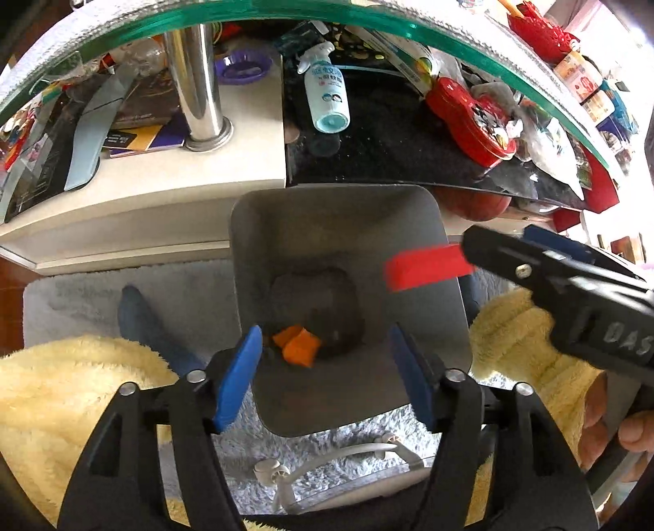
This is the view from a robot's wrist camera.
[request] If you counted objects on each side of the photo's vertical midline, which side's count, right or left, would include the grey square trash bin located at (442, 310)?
a) right
b) left
[reply] a
[request] Could the gripper sweep through the whole right half of the photo and hit the chrome leg located at (200, 82)?
a) yes
b) no
[reply] b
